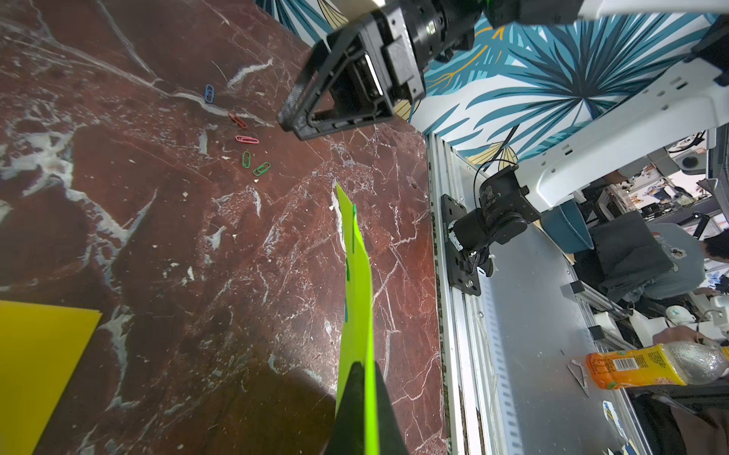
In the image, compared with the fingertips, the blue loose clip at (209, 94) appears higher.
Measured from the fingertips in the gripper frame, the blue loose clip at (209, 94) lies 19.8cm to the left, 8.2cm up and 30.2cm forward.
